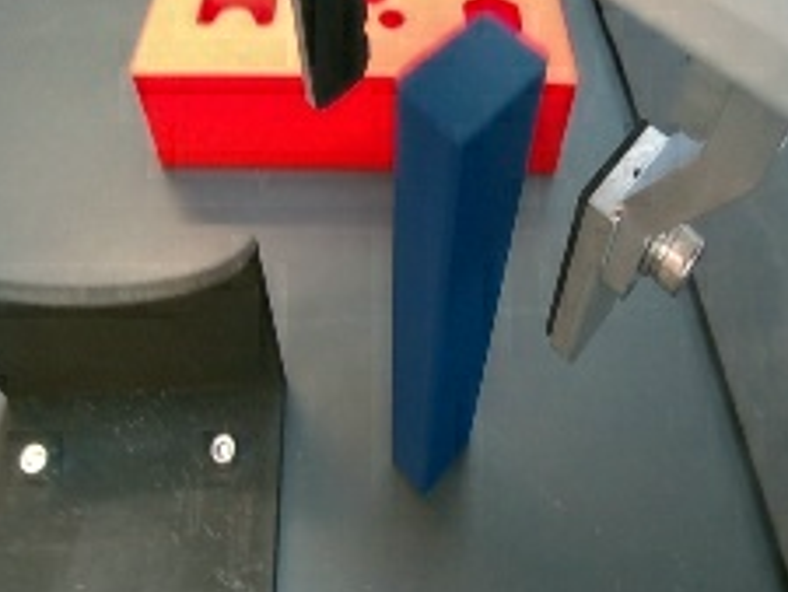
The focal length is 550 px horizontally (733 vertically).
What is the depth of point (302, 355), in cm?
26.1
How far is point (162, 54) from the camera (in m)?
0.277
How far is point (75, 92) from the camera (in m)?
0.337
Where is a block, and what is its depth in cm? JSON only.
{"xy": [471, 110], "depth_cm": 11.6}
